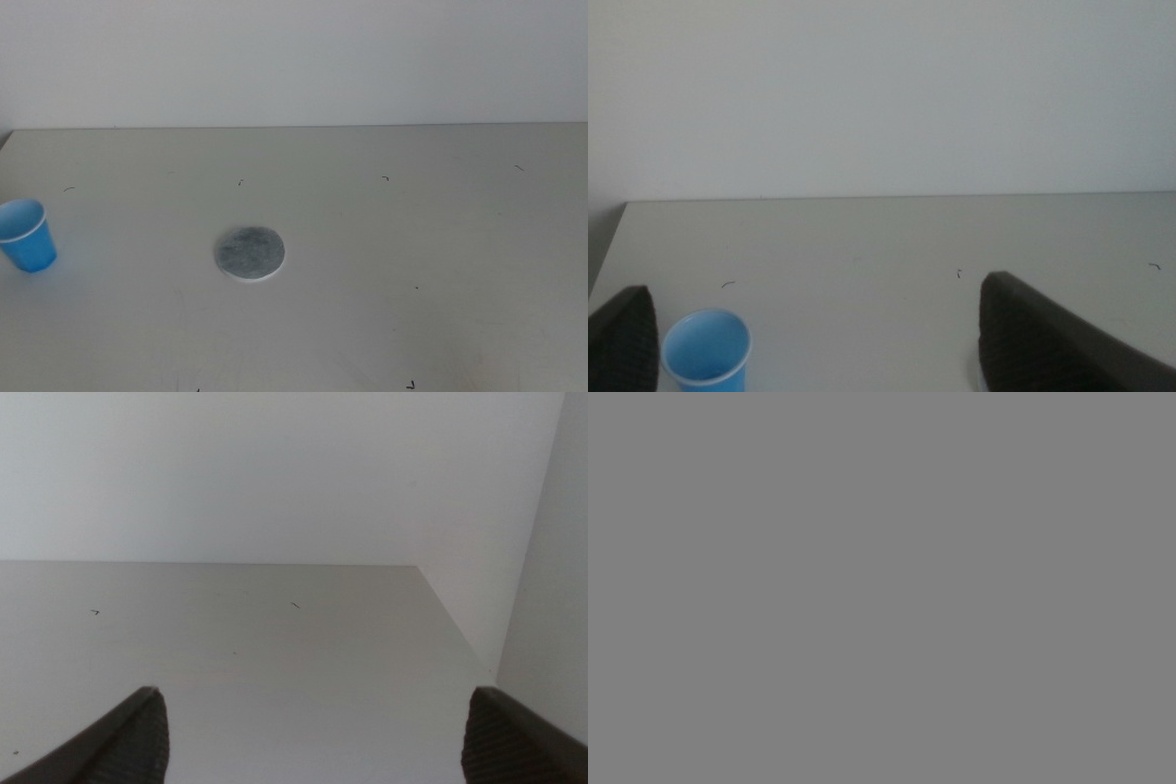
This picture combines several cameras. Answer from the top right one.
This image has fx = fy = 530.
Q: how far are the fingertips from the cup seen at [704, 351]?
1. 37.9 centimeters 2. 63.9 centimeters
1.
